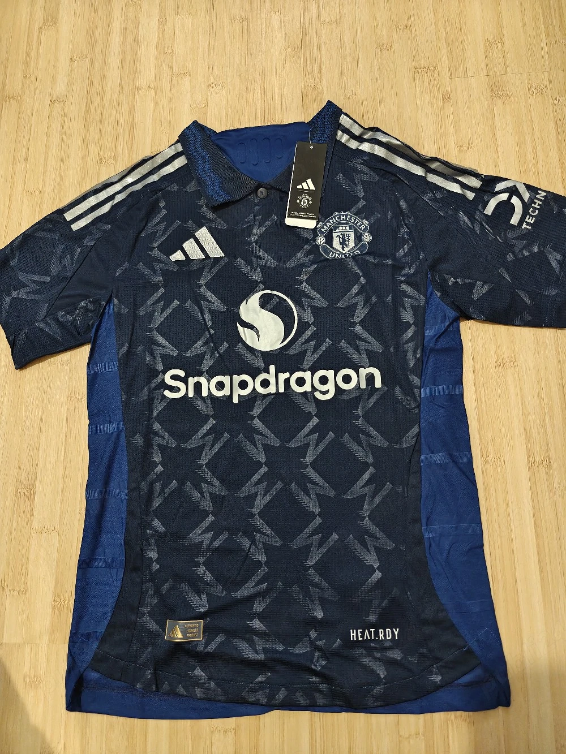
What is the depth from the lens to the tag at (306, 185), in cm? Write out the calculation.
Edge pixels: (311, 143), (300, 227)
Physical size parallel to the image plane ≈ 11.1 cm
Size in the image = √((311 − 300)² + (227 − 143)²) = 85 px
Focal length ≈ 500 px
Depth = focal length × physical size / size in the image = 500 × 11.1 / 85 = 65.3 cm
